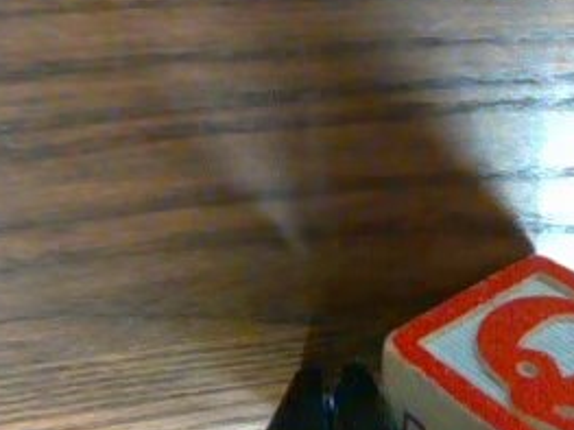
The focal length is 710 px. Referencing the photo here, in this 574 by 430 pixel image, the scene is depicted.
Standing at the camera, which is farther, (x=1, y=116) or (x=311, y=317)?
(x=311, y=317)

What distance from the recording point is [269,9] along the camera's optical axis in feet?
0.24

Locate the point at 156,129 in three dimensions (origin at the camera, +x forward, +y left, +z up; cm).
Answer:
(7.7, 1.4, 0.9)

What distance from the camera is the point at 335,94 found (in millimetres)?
80

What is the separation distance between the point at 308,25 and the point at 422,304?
0.141 ft

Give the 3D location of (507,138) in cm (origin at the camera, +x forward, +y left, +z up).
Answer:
(8.8, -2.8, 1.0)

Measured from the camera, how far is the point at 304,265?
0.296ft

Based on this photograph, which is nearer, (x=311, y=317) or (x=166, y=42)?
(x=166, y=42)

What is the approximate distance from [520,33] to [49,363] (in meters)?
0.07

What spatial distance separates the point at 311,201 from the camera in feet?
0.28

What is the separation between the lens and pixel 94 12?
7.0 centimetres

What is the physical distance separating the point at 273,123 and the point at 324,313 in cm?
2.8

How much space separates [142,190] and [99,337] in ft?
0.07

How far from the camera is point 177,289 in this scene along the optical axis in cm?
8.8

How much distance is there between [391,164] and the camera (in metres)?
0.09

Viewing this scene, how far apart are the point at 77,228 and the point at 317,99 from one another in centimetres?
3.0

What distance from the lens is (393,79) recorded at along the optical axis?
0.265 ft

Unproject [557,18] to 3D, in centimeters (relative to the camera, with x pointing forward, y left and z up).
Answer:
(8.2, -3.3, 2.4)

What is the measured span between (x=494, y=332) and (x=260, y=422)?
0.118ft

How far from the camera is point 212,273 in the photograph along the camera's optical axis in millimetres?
88

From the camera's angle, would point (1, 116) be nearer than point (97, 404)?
Yes
